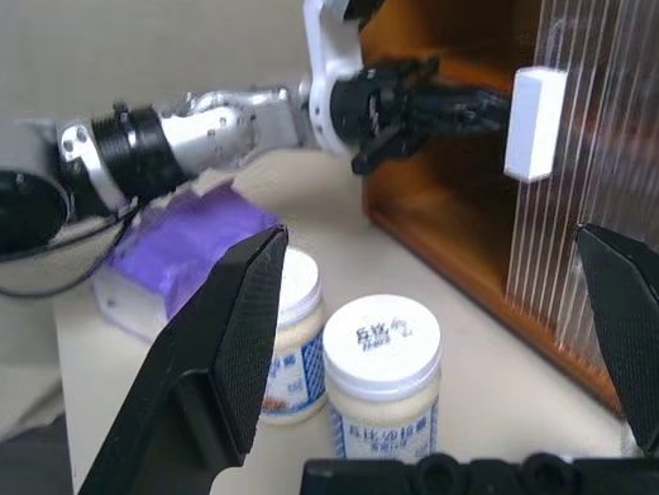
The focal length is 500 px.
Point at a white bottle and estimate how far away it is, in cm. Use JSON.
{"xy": [380, 339], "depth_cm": 23.0}
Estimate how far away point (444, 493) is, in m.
0.061
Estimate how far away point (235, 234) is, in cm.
36.3
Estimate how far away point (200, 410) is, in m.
0.070
